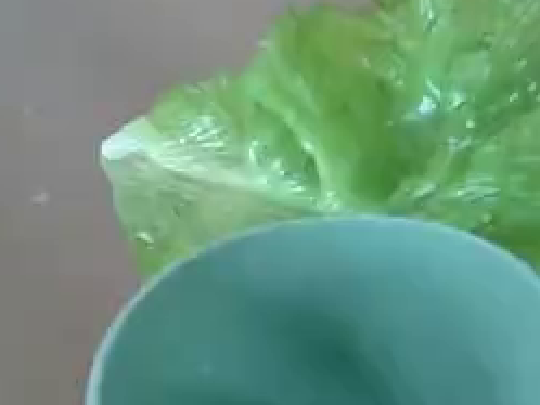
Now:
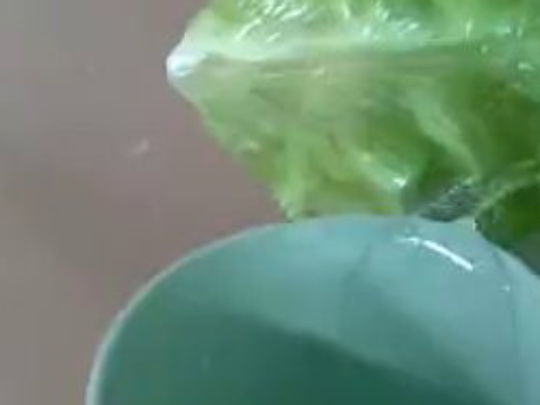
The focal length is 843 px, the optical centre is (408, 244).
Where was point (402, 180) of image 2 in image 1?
hidden
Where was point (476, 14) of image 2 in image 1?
[345, 198]
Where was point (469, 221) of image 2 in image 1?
hidden
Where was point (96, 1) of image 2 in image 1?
[49, 57]
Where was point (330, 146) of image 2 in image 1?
hidden
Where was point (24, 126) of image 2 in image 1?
out of view
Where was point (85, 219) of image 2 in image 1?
out of view
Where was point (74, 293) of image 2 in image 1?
out of view
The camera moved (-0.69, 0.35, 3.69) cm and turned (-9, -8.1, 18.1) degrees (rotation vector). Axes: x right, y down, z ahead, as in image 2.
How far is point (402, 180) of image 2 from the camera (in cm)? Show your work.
Match in image 1: hidden, so can't triangulate
Estimated depth ≈ 19.9 cm
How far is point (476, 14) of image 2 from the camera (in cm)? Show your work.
Match in image 1: (345, 198)
Lens distortion: small
Corrected for the turn = (345, 198) rotated by (9, 8.1, -18.1) degrees = (430, 69)
Shift in y = 69 - 14 = 55 px
Pixels from centre = 69 - 244 = -175 px
Depth = (focal length × move down - pixels from centre × move ahead) / shift = (843 × 0.35 - (-175) × 3.69) / 55 = (295.05 - (-645.75)) / 55 = 940.8 / 55 = 17.1 cm
